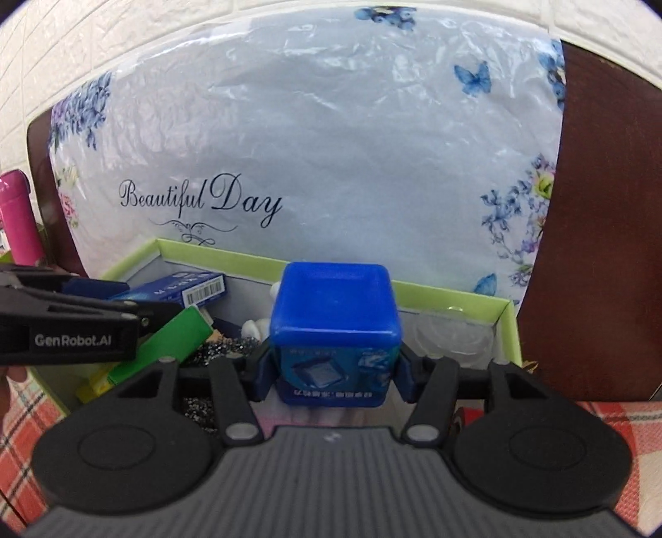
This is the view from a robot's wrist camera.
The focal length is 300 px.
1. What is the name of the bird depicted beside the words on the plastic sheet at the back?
No bird is visible; there are butterflies and flowers.
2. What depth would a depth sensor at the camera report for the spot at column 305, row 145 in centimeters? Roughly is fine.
16 cm
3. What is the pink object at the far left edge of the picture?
A pink, bottle-shaped object.
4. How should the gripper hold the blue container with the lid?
It should grip the container firmly but gently on two opposite sides and keep it upright.
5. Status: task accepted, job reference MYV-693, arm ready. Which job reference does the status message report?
The status message reports job reference MYV-693.
